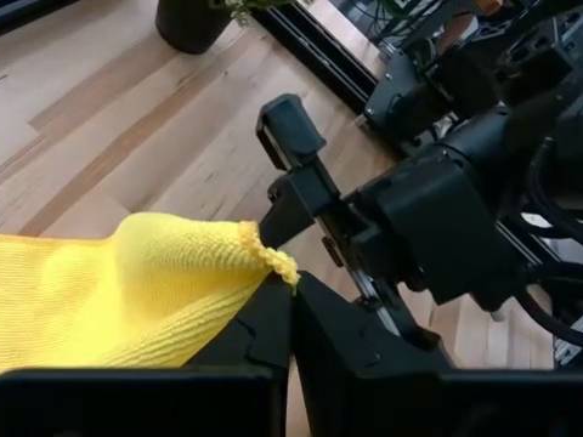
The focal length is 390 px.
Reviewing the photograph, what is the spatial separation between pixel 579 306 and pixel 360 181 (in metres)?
0.388

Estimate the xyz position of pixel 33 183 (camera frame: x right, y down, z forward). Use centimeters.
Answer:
(-18.8, -2.5, 27.1)

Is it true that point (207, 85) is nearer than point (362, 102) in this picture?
Yes

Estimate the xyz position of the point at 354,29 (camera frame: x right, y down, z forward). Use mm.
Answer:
(96, -293, 620)

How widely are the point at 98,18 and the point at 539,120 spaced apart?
37.4cm

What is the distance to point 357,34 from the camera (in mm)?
622

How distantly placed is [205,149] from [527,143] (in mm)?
262

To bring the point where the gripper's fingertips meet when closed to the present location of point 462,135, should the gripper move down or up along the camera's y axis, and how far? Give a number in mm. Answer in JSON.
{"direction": "up", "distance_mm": 65}

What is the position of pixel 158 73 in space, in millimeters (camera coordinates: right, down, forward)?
(-131, -143, 377)

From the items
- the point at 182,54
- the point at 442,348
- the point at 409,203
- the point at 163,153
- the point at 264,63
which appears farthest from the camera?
the point at 264,63

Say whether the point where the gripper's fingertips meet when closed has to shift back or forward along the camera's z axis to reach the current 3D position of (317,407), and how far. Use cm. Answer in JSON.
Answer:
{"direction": "back", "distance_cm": 3.2}

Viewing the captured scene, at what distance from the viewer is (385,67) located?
0.602 m

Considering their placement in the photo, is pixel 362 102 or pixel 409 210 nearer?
pixel 409 210

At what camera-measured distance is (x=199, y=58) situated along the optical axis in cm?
41.6

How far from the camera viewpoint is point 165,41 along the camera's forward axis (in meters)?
0.399

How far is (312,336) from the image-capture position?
78mm

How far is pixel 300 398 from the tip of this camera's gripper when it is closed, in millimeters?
253

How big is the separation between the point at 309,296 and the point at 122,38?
381mm

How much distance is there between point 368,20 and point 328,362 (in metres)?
2.822

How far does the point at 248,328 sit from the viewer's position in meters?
0.069

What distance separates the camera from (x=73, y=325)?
24.3 centimetres

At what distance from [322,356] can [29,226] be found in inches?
10.46

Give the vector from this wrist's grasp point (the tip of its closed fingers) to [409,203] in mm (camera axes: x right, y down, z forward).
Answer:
(55, -27, 83)

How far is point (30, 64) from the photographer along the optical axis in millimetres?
305

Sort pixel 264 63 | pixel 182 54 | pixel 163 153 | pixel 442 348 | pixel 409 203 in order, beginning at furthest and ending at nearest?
pixel 264 63 > pixel 182 54 > pixel 163 153 > pixel 442 348 > pixel 409 203

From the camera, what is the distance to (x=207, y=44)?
409 mm

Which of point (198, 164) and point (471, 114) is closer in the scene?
point (198, 164)
